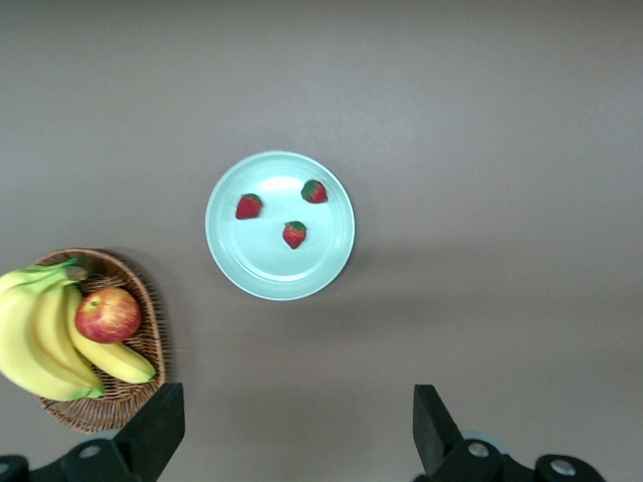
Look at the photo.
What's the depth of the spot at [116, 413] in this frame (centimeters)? About 57.6 centimeters
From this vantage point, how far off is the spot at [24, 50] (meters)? About 0.517 meters
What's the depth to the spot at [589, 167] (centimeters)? About 50.2 centimeters
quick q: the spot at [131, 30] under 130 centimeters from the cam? Yep
